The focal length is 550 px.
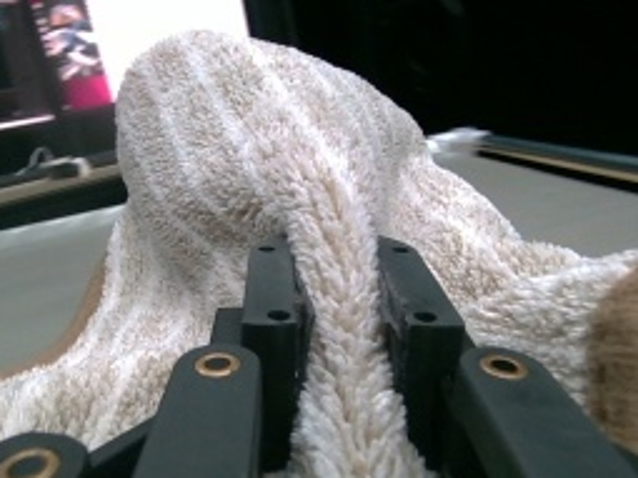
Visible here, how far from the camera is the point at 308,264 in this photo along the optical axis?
0.320ft

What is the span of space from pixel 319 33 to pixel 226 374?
1.512 m

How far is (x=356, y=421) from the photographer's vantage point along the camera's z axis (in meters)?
0.080

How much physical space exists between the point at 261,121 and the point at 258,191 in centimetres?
2.4

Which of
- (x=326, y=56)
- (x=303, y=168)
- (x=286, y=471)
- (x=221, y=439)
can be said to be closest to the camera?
(x=221, y=439)

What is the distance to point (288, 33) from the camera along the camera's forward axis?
1.458 m

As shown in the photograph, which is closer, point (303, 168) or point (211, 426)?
point (211, 426)

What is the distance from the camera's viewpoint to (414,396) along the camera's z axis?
81mm

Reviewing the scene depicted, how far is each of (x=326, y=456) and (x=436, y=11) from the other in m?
1.491

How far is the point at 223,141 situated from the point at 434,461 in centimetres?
9.0

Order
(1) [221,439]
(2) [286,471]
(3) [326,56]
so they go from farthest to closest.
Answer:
(3) [326,56], (2) [286,471], (1) [221,439]

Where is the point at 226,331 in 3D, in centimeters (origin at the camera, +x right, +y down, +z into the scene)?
(-1.5, 1.5, 8.4)

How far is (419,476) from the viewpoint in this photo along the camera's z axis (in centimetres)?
7.8

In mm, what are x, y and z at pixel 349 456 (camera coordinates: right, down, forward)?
(4, 31, 77)

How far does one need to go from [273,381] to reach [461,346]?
28mm

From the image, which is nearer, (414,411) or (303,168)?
(414,411)

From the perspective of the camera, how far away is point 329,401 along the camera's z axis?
0.082 m

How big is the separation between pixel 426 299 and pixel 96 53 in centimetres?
167.7

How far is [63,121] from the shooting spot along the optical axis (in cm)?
153.6

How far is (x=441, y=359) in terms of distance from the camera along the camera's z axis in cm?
8.0

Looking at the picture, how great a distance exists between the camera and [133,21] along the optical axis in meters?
1.553

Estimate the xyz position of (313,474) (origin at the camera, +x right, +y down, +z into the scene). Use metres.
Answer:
(-0.001, 0.033, 0.076)

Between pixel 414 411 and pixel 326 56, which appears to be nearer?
pixel 414 411
